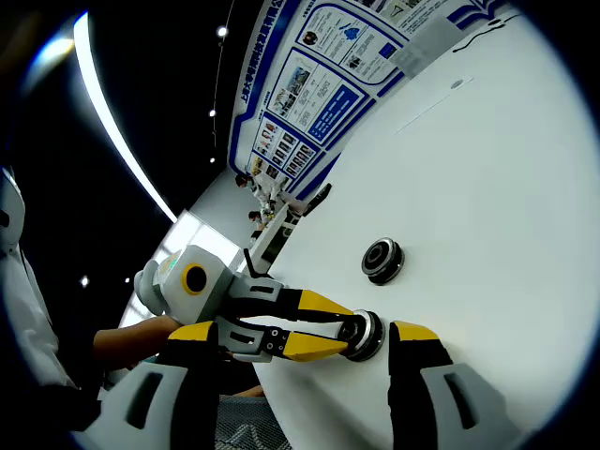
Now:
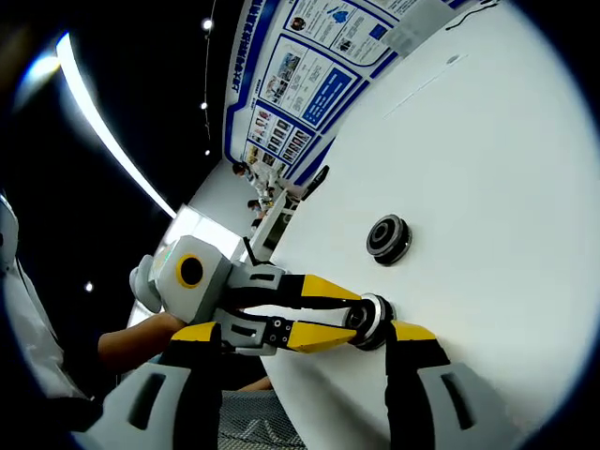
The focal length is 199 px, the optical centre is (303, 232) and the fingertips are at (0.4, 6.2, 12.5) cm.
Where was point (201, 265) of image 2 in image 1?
[205, 275]
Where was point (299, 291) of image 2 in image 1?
[296, 304]
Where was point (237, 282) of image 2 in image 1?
[238, 292]
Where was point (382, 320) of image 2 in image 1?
[372, 334]
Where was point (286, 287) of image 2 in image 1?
[284, 300]
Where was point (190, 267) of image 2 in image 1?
[195, 275]
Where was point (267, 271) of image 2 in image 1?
[267, 284]
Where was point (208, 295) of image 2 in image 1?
[210, 303]
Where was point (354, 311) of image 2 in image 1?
[346, 325]
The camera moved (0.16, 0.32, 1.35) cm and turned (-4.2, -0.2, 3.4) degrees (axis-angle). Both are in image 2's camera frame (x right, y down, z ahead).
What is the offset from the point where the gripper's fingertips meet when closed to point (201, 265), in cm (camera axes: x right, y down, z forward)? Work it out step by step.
Match in image 1: (205, 275)
Lens distortion: small
With the camera's turn undone = (205, 275) rotated by (4.2, 0.2, -3.4) degrees = (209, 265)
Parallax in x = 209 − 201 = 8 px, too small to triangulate
Estimated depth ≈ 14.6 cm
Right of the camera ≈ -8.4 cm
Down from the camera ≈ 2.7 cm
From the fingertips = (right, down, depth) − fingertips = (-8.4, 2.7, 14.6) − (0.4, 6.2, 12.5) = (-8.8, -3.5, 2.1) cm
Would the fingertips close on that exact spot? no
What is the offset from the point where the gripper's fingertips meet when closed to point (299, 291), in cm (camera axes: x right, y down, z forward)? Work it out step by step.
Match in image 1: (296, 304)
Lens distortion: small
With the camera's turn undone = (296, 304) rotated by (4.2, 0.2, -3.4) degrees = (301, 288)
Parallax in y = 288 − 291 = -3 px, too small to triangulate
Estimated depth ≈ 15.2 cm
Right of the camera = (x − centre x) × depth / focal length = (299 − 303) × 15.2 / 199 = -0.3 cm
Down from the camera = (y − centre y) × depth / focal length = (291 − 232) × 15.2 / 199 = 4.5 cm
From the fingertips = (right, down, depth) − fingertips = (-0.3, 4.5, 15.2) − (0.4, 6.2, 12.5) = (-0.7, -1.7, 2.7) cm
Would the fingertips close on that exact spot? no
